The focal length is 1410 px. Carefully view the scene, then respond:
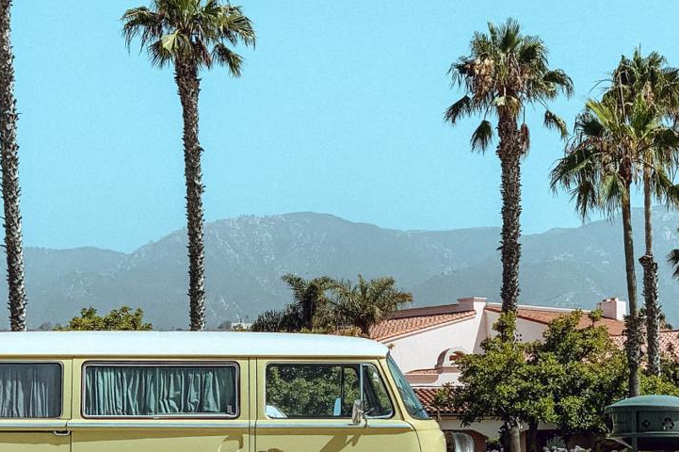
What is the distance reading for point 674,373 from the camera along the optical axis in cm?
4461

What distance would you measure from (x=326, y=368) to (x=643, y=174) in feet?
91.9

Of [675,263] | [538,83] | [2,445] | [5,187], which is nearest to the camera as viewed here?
[2,445]

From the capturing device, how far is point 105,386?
41.4ft

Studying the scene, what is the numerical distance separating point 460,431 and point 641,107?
26.3 metres

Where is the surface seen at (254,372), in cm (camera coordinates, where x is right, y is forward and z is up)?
(-77, 1270, -132)

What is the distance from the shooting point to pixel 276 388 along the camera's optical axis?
12.8m

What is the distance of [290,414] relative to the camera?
1283cm

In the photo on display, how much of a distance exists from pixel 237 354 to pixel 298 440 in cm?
95

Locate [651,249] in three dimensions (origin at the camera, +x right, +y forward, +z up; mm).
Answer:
(9935, 45310, -738)

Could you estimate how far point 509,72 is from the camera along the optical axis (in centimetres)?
4702

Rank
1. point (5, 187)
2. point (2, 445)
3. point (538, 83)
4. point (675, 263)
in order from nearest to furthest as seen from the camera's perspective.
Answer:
point (2, 445)
point (5, 187)
point (538, 83)
point (675, 263)

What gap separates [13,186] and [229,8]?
8.53 m

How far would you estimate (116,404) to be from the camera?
497 inches

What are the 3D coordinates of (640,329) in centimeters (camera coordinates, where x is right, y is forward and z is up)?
(908, 4279, -311)

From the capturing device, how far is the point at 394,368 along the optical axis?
43.2 feet

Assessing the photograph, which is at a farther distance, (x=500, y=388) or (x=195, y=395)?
(x=500, y=388)

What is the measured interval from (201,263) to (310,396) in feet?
85.9

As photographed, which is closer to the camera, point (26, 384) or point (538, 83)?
point (26, 384)

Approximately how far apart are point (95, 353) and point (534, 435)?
25887 mm

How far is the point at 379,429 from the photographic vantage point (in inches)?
505

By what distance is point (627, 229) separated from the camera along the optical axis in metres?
40.9

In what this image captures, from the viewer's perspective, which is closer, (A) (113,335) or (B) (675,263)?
(A) (113,335)
